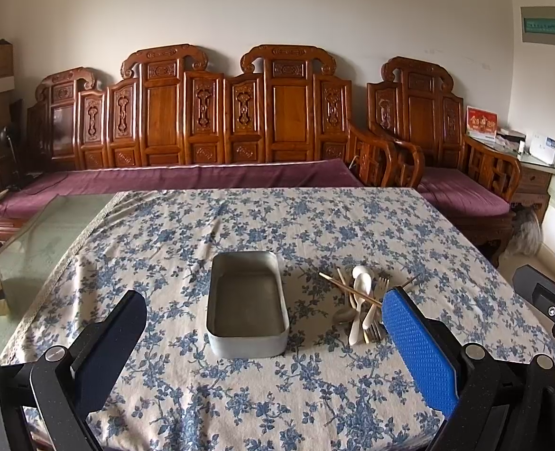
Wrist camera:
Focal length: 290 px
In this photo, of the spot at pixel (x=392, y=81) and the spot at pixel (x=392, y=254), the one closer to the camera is the spot at pixel (x=392, y=254).
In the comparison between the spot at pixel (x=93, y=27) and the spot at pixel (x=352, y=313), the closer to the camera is the spot at pixel (x=352, y=313).
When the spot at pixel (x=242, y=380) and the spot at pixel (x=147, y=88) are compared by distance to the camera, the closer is the spot at pixel (x=242, y=380).
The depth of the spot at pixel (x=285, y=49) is 1.4 m.
